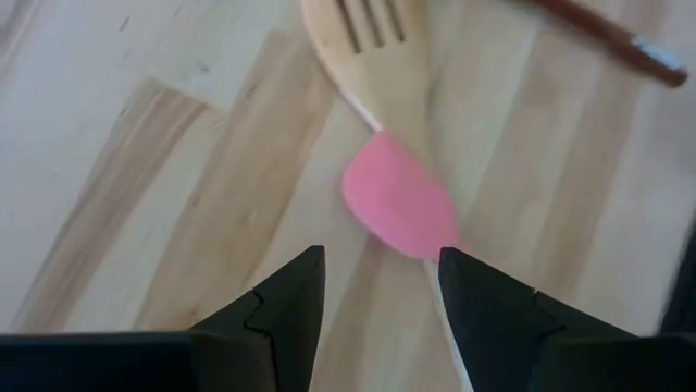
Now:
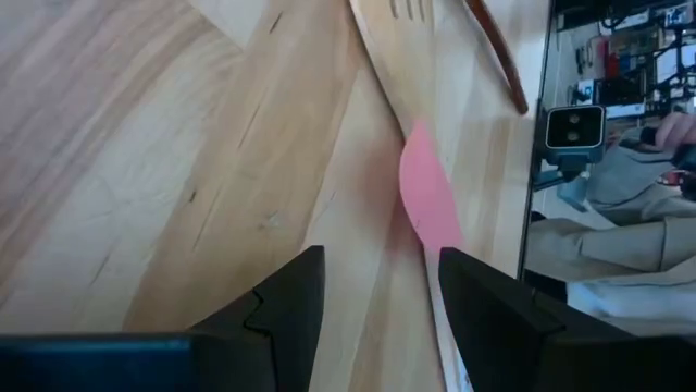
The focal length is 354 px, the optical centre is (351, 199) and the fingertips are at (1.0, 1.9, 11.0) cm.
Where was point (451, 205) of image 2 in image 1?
[446, 206]
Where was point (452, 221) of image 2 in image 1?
[446, 221]
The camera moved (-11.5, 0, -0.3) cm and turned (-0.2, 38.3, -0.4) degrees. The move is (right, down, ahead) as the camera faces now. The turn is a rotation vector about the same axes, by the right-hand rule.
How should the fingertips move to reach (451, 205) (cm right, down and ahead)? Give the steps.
Same point in image 1: (446, 206)
Lens distortion: small
Corrected for the turn = (446, 206) rotated by (0.2, -38.3, 0.4) degrees = (199, 205)
Parallax in x = 199 - 451 = -252 px
Pixels from centre = 199 - 351 = -152 px
Depth = (focal length × move right - pixels from centre × move ahead) / parallax = (354 × (-11.5) - (-152) × (-0.3)) / (-252) = (-4071 - 45.6) / (-252) = -4116.6 / (-252) = 16.3 cm
Right of the camera = (x - centre x) × depth / focal length = (451 - 351) × 16.3 / 354 = 4.6 cm
Down from the camera = (y - centre y) × depth / focal length = (205 - 199) × 16.3 / 354 = 0.3 cm
Offset = (right, down, depth) - fingertips = (4.6, 0.3, 16.3) - (1.0, 1.9, 11.0) = (3.6, -1.6, 5.3) cm
Between the fingers? no
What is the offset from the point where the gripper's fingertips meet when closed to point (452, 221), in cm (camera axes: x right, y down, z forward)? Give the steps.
Same point in image 1: (446, 221)
Lens distortion: small
Corrected for the turn = (446, 221) rotated by (0.2, -38.3, 0.4) degrees = (199, 221)
Parallax in x = 199 - 452 = -253 px
Pixels from centre = 199 - 351 = -152 px
Depth = (focal length × move right - pixels from centre × move ahead) / parallax = (354 × (-11.5) - (-152) × (-0.3)) / (-253) = (-4071 - 45.6) / (-253) = -4116.6 / (-253) = 16.3 cm
Right of the camera = (x - centre x) × depth / focal length = (452 - 351) × 16.3 / 354 = 4.7 cm
Down from the camera = (y - centre y) × depth / focal length = (221 - 199) × 16.3 / 354 = 1.0 cm
Offset = (right, down, depth) - fingertips = (4.7, 1.0, 16.3) - (1.0, 1.9, 11.0) = (3.7, -0.9, 5.3) cm
Between the fingers? no
